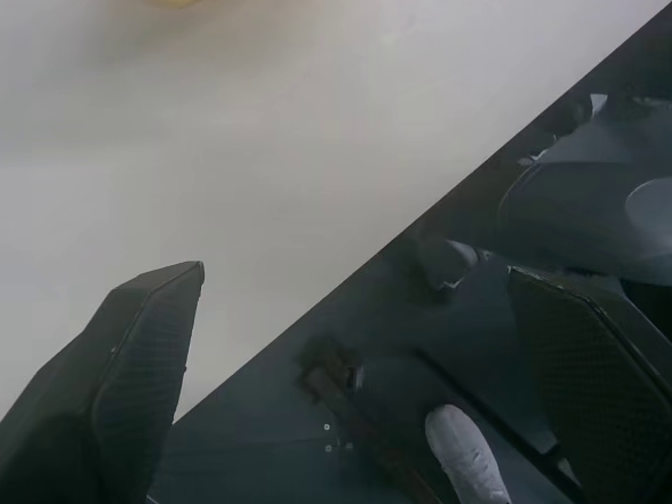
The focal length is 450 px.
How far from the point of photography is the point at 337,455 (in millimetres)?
946

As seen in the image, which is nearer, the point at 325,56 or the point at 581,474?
the point at 581,474

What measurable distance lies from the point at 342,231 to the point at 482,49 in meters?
0.120

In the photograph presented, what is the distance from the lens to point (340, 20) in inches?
9.18

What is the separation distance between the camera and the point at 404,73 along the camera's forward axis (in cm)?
23.3

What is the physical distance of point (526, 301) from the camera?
0.094 m

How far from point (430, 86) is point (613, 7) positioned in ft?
0.340

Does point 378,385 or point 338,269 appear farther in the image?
point 378,385

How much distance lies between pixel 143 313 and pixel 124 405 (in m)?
0.014

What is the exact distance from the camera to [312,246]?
0.752 ft

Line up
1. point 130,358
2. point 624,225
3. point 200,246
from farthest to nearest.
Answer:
point 624,225 > point 200,246 > point 130,358

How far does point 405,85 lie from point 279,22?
0.073 m

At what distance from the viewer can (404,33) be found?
0.235 meters

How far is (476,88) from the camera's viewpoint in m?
0.233

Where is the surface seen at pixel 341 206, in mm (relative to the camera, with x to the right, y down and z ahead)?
(2, -23, 230)

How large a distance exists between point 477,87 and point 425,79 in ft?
0.088

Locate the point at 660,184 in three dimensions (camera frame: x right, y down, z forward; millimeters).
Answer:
(208, -43, 291)

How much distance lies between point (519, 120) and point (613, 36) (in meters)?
0.066

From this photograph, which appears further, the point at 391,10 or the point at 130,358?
the point at 391,10

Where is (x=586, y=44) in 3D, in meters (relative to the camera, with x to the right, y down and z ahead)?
(0.130, -0.108, 0.233)

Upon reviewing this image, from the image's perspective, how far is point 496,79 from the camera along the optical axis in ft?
0.765

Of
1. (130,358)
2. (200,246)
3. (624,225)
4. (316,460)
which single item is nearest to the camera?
(130,358)

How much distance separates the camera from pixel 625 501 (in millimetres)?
66
